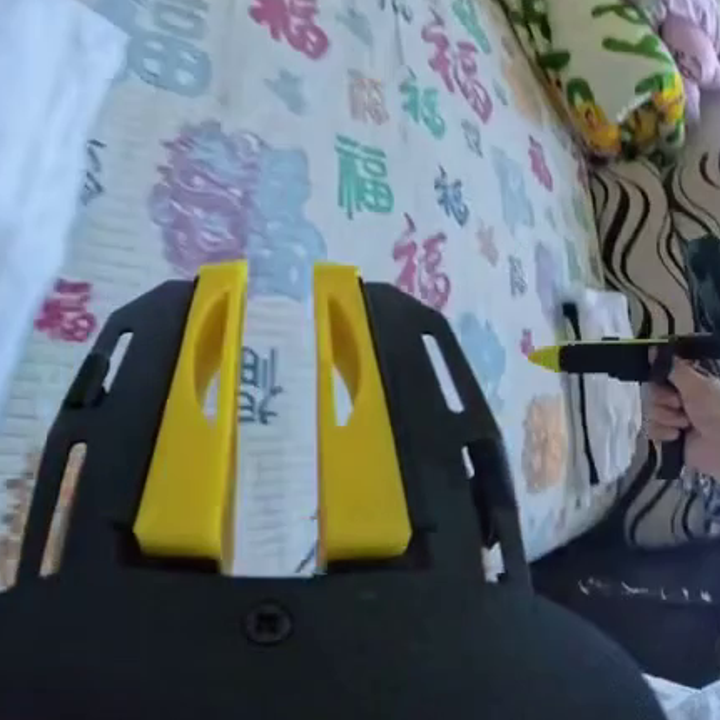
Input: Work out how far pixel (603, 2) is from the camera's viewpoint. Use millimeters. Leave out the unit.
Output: 863
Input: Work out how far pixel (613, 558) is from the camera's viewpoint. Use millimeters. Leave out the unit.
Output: 969
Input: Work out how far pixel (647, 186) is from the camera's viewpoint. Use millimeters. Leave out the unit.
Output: 1094
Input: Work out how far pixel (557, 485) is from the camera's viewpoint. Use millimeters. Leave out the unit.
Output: 808
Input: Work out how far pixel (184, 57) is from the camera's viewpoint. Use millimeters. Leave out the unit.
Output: 362
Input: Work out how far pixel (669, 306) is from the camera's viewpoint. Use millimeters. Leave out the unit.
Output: 1056
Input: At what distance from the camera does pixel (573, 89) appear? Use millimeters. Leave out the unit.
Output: 995
